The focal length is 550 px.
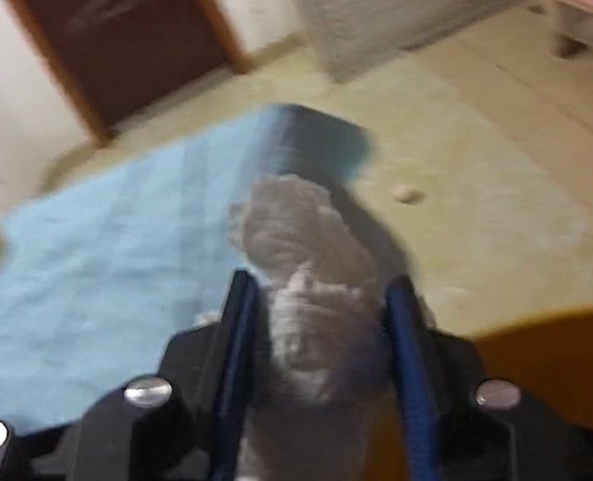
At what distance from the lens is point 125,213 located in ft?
1.072

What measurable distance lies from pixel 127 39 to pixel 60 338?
2516 millimetres

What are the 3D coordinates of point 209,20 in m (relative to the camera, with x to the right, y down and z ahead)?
(-0.431, -1.054, 2.467)

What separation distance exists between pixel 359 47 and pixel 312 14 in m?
0.235

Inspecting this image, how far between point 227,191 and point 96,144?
2.628m

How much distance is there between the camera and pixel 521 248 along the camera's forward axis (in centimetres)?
113.8

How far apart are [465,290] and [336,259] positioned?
1078 mm

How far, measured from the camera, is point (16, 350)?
0.272m

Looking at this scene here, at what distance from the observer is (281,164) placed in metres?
0.297

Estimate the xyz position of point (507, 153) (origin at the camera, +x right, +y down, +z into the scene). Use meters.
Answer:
(0.566, -0.224, 1.373)

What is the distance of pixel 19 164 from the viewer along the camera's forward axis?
2.389 meters

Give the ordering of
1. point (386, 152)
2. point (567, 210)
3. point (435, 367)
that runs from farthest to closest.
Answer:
1. point (386, 152)
2. point (567, 210)
3. point (435, 367)

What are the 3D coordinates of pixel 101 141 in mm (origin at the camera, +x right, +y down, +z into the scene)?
(-1013, -492, 2664)

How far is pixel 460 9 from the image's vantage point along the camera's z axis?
197.3 cm

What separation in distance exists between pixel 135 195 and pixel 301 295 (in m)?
0.252

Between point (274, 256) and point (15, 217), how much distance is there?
1.213 feet

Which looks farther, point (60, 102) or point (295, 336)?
point (60, 102)

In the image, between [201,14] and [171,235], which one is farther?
[201,14]

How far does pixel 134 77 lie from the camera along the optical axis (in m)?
2.572

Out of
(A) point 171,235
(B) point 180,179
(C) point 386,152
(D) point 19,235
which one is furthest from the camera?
(C) point 386,152

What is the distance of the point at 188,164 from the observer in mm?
338

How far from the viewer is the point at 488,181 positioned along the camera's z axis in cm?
133.9
